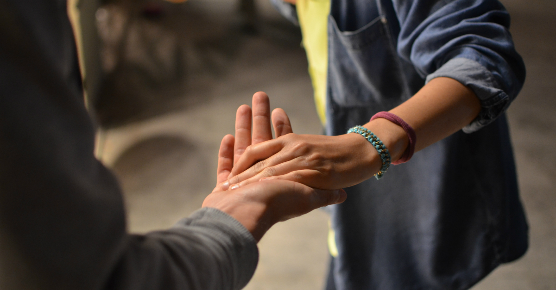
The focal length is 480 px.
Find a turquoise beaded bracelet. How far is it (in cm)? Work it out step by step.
Pixel: (376, 146)
Endpoints: (361, 126), (387, 169)
Apparent span = sqrt((387 - 361)^2 + (169 - 126)^2) = 50 px
True span: about 5.6 cm
Depth = focal length * true span / apparent span = 480 * 5.6 / 50 = 53.8 cm
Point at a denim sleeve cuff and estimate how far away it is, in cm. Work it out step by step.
Pixel: (478, 86)
Endpoints: (451, 60), (498, 115)
Apparent span = sqrt((498 - 451)^2 + (115 - 60)^2) = 72 px
True span: about 8.0 cm
Depth = focal length * true span / apparent span = 480 * 8.0 / 72 = 53.3 cm
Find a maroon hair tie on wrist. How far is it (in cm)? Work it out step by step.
Pixel: (407, 130)
Endpoints: (388, 112), (412, 155)
Apparent span = sqrt((412 - 388)^2 + (155 - 112)^2) = 49 px
True span: about 5.6 cm
Depth = focal length * true span / apparent span = 480 * 5.6 / 49 = 54.9 cm
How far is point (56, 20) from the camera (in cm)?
29.5
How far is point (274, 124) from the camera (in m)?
0.579
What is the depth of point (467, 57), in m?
0.524
